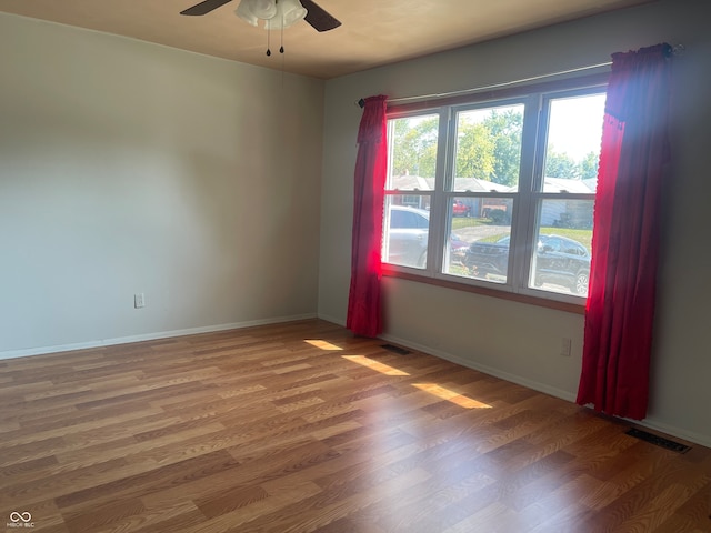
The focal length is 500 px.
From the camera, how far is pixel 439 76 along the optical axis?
4.17 meters

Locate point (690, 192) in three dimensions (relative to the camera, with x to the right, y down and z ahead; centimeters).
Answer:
(190, -42, 284)

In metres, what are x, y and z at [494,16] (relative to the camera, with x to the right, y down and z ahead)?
(0.90, -1.62, 3.24)

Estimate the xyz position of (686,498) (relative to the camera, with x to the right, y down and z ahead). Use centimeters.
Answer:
(154, 108, 233)

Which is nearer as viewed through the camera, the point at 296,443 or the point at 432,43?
the point at 296,443

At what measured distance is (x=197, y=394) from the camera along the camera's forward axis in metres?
3.29

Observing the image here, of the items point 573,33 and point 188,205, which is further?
point 188,205

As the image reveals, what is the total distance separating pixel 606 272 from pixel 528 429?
1.06 meters

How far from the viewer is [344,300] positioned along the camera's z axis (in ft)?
17.3

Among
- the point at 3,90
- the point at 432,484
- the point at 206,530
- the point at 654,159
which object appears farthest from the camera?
the point at 3,90

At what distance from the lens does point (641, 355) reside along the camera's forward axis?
2.97 m

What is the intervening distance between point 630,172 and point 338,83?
10.3ft

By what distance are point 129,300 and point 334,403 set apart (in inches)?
86.6

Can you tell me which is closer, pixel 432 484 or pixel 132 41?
pixel 432 484

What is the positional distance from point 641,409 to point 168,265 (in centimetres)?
382

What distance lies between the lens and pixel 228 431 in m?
2.81

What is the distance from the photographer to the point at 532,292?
362 cm

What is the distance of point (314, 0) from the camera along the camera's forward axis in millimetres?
3107

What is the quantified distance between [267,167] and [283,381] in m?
2.34

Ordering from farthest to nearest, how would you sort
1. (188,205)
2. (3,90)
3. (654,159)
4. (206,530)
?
(188,205)
(3,90)
(654,159)
(206,530)

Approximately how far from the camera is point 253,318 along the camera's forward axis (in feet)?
16.9

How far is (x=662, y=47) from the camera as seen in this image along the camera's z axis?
286 centimetres

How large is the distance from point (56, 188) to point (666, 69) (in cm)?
425
